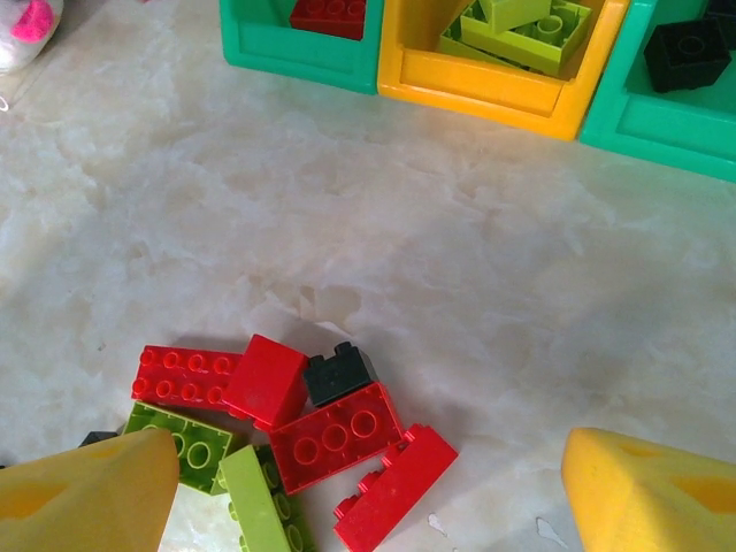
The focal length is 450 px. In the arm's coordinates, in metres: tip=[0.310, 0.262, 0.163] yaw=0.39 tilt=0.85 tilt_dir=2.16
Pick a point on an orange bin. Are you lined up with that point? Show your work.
Orange bin: pixel (514, 97)
Spot straight below the gripper: (429, 456)
Offset right in the image ≈ 0.057 m
Offset up in the image ≈ 0.182 m
Image right, in the arm's axes = (cos(yaw), sin(yaw)) = (cos(0.39), sin(0.39)) = (0.925, 0.380)
Image up, in the arm's axes = (-sin(yaw), cos(yaw)) = (-0.380, 0.925)
Move = offset right · image right + offset up · image up = 0.057 · (0.925, 0.380) + 0.182 · (-0.380, 0.925) = (-0.016, 0.190) m
Target = tip + move = (0.310, 0.262) + (-0.016, 0.190) = (0.294, 0.452) m
Distance to move = √((-0.016)² + 0.190²) = 0.191 m
Lined up (within 0.02 m)? 0.191 ≥ 0.02, so no
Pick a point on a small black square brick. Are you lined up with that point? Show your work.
Small black square brick: pixel (685, 54)
Spot straight below the gripper: (429, 456)
Offset right in the image ≈ 0.153 m
Offset up in the image ≈ 0.205 m
Image right, in the arm's axes = (cos(yaw), sin(yaw)) = (cos(0.39), sin(0.39)) = (0.925, 0.380)
Image up, in the arm's axes = (-sin(yaw), cos(yaw)) = (-0.380, 0.925)
Move = offset right · image right + offset up · image up = 0.153 · (0.925, 0.380) + 0.205 · (-0.380, 0.925) = (0.064, 0.248) m
Target = tip + move = (0.310, 0.262) + (0.064, 0.248) = (0.374, 0.510) m
Distance to move = √(0.064² + 0.248²) = 0.256 m
Lined up (within 0.02 m)? 0.256 ≥ 0.02, so no
